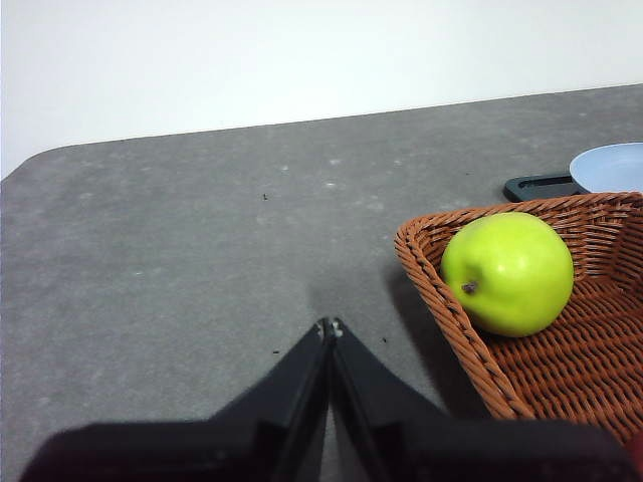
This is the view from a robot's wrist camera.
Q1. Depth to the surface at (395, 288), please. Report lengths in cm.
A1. 35.8 cm

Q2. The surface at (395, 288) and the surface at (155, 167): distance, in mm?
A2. 411 mm

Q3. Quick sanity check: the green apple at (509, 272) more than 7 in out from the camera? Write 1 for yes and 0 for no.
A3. 1

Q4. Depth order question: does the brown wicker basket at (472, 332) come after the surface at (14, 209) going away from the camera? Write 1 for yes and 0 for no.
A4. 0

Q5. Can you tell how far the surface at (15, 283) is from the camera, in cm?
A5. 39.6 cm

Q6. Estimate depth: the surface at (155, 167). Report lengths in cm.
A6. 61.8 cm

